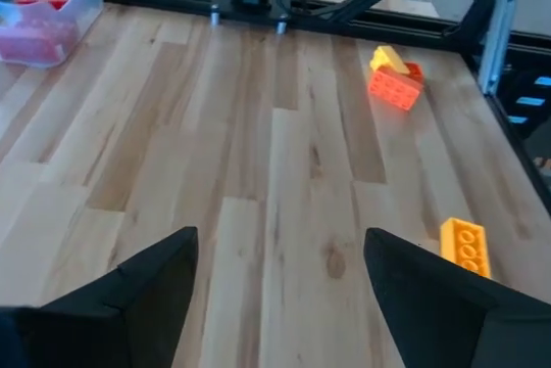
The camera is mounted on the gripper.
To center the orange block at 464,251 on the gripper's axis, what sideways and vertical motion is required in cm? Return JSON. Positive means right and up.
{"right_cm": 18.2, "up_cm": -10.5}

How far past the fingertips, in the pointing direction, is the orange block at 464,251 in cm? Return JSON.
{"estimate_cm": 17.1}

